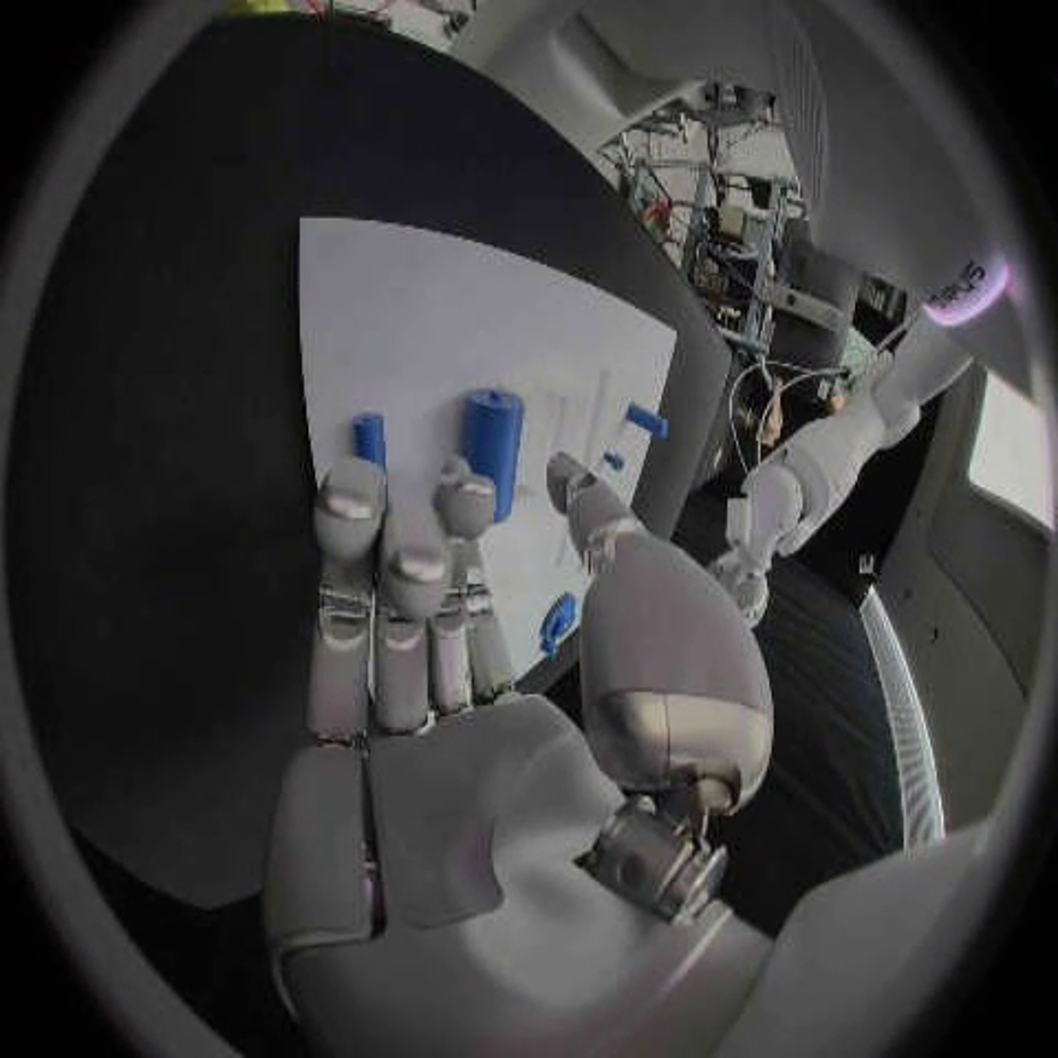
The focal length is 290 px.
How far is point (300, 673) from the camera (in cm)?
15.4
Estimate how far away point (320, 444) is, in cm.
11.4
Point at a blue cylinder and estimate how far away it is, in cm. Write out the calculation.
Pixel: (490, 419)
Edge pixels: (464, 451), (517, 457)
Apparent size = sqrt((517 - 464)^2 + (457 - 451)^2) = 53 px
Real size ≈ 2.8 cm
Depth = focal length * real size / apparent size = 290 * 2.8 / 53 = 15.3 cm
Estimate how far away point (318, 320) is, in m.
0.092
